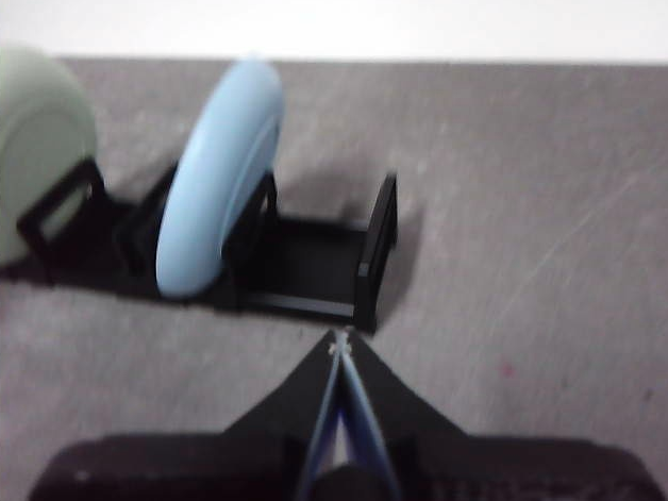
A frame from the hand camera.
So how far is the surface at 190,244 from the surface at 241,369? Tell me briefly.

~11.6 cm

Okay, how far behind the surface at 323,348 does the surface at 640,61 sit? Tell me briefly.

Close to 55.3 cm.

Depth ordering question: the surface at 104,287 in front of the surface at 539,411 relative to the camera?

No

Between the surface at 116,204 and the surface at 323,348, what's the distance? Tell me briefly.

They're about 46.9 cm apart.

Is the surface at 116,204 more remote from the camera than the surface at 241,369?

Yes

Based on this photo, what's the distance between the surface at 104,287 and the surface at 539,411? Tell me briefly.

Best guess: 37.2 cm.

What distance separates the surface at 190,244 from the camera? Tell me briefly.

The surface at 190,244 sits about 31.3 cm away.

